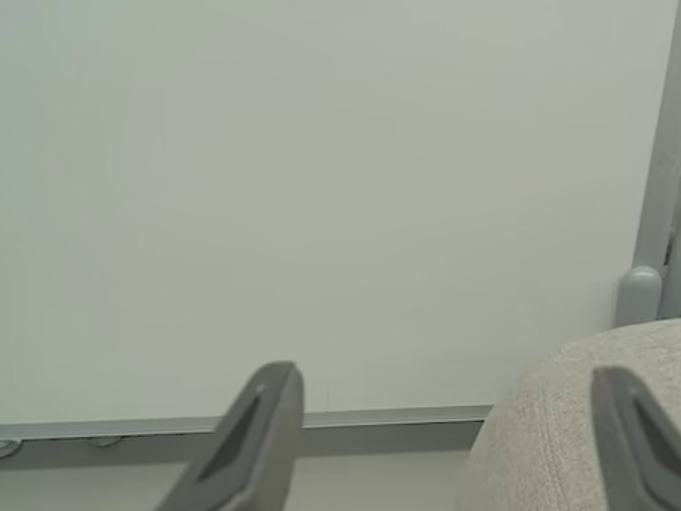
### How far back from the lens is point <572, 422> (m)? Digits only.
0.330

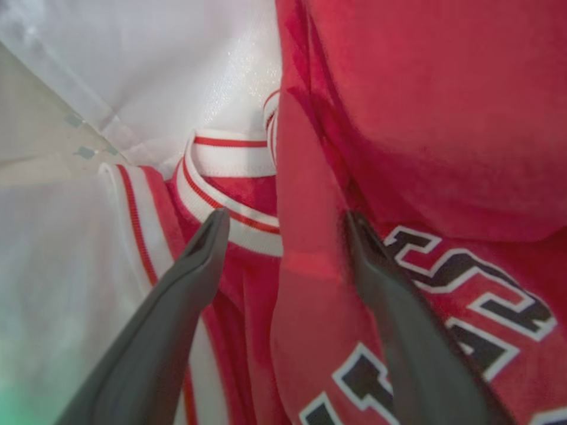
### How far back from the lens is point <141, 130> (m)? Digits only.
0.133

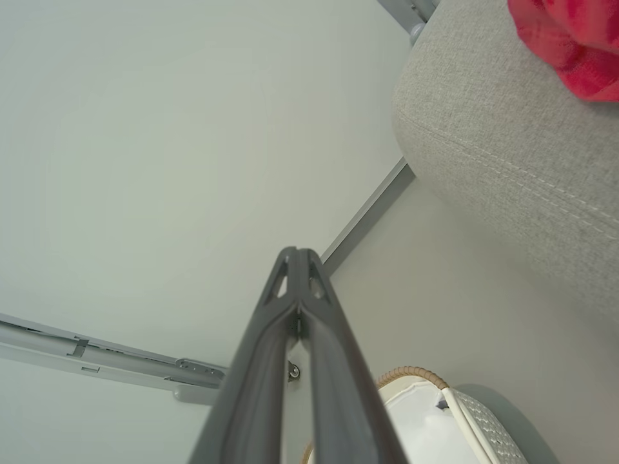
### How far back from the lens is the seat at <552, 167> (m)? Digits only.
0.182

